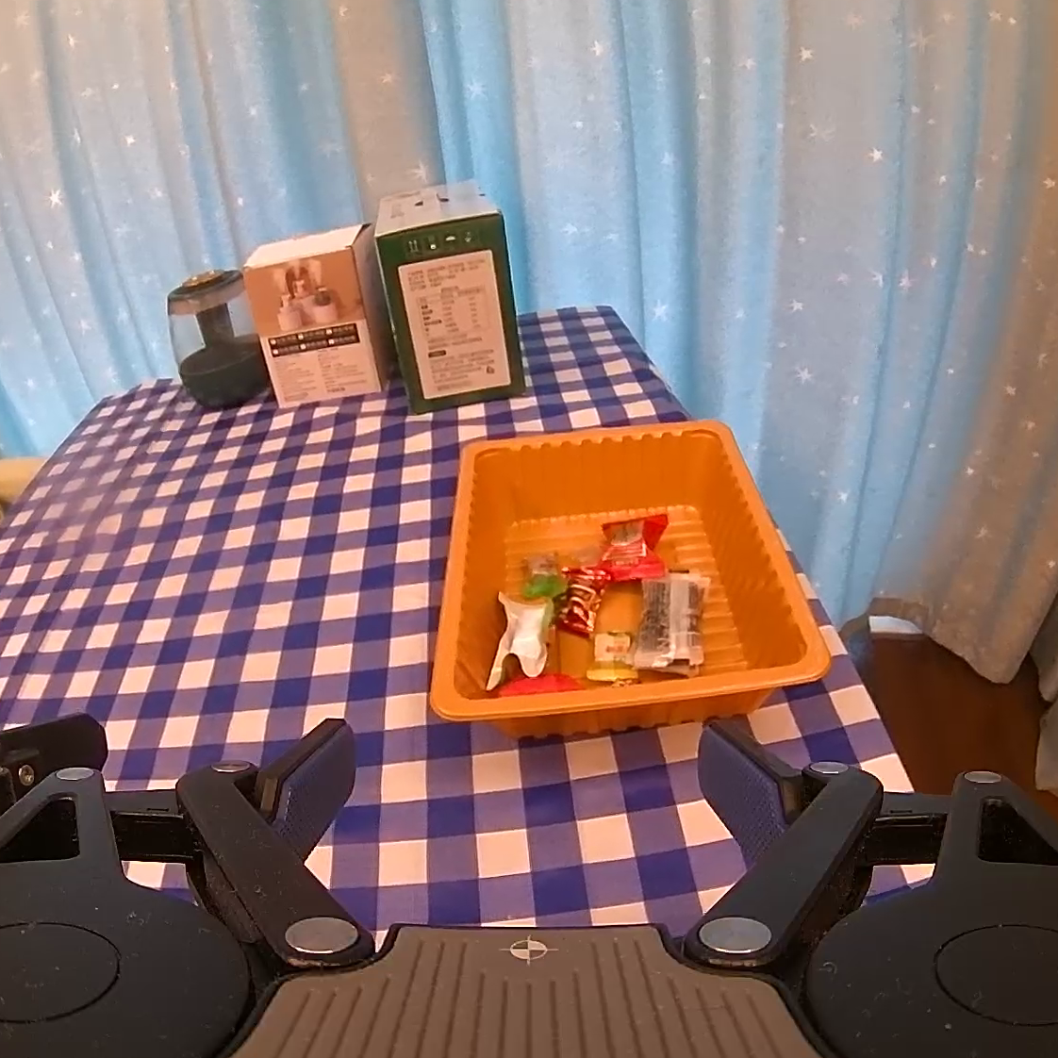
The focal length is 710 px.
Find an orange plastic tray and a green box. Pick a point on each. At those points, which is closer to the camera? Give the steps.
Orange plastic tray: at (526, 495), depth ≈ 56.8 cm
Green box: at (442, 239), depth ≈ 62.6 cm
Compare the depths: 56.8 < 62.6
Closer: orange plastic tray
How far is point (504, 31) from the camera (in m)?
0.731
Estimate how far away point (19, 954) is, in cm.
4.5
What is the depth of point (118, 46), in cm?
74.4
